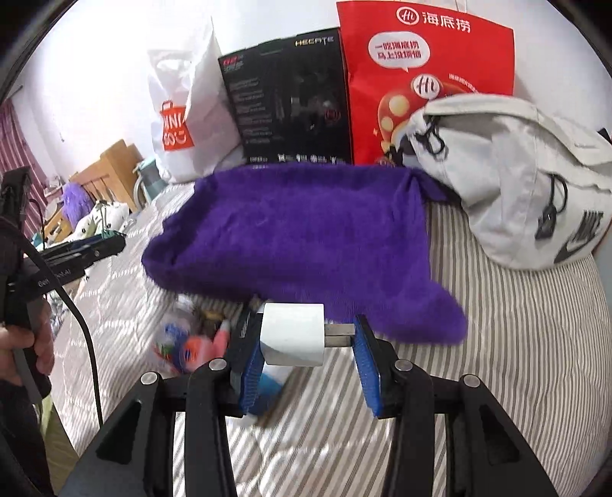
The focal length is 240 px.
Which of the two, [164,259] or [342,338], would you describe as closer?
[342,338]

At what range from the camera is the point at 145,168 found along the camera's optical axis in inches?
18.35

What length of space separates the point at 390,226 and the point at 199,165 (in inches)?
14.61

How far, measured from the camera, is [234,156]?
41.9 cm

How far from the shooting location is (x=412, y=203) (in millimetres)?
254

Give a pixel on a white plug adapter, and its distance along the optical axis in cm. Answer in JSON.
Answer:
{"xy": [292, 332], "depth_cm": 9.8}

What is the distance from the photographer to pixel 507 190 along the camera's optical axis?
0.505 feet

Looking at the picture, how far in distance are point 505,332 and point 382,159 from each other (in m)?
0.275

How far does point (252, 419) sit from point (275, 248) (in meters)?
0.186

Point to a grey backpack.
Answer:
(516, 172)

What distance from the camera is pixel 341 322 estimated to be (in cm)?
19.8

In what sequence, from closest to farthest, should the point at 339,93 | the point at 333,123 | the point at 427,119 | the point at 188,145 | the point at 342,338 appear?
the point at 342,338, the point at 427,119, the point at 339,93, the point at 333,123, the point at 188,145

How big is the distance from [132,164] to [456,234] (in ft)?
3.404

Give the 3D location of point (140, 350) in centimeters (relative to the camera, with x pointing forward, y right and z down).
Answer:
(21.1, -20.2, 10.7)

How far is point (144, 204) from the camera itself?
50.8cm

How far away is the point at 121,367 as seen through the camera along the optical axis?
0.195m

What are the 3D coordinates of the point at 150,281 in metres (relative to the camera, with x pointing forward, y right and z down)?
(0.280, -0.230, 0.031)

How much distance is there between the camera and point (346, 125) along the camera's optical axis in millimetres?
308

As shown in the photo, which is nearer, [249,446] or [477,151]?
[249,446]
